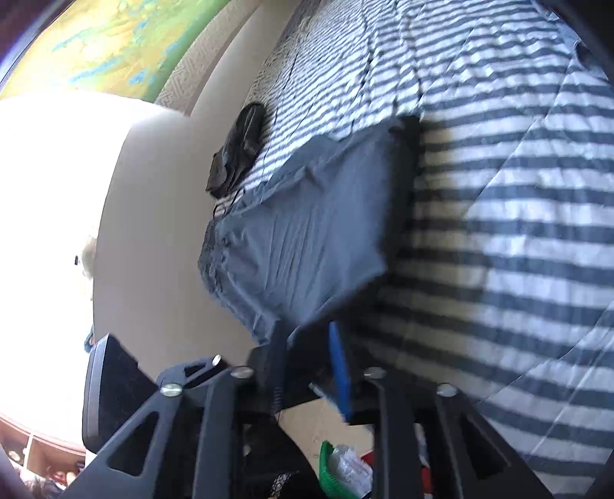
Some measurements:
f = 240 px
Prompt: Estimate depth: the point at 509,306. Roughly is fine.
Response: 11 centimetres

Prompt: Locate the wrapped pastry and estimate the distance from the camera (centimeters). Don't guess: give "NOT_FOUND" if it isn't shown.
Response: NOT_FOUND

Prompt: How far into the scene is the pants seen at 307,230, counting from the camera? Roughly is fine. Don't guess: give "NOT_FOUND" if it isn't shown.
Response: 24 centimetres

